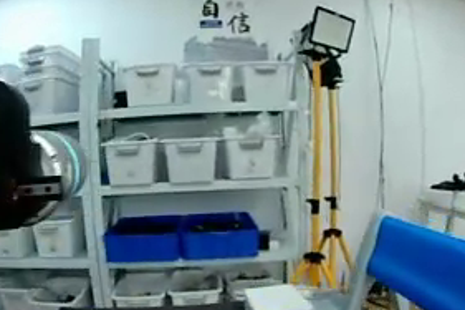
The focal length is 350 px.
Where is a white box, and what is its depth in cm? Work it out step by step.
Position in the image: (189, 155)
Endpoints: (166, 160), (215, 160)
Span in the image = 215 − 166 = 49 px
Physical span ≈ 25.5 cm
Distance from the camera = focal length × physical span ÷ span in the image = 350 × 25.5 ÷ 49 = 182.1 cm
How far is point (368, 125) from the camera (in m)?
2.48
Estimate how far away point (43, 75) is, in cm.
172.4
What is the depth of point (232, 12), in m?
2.29
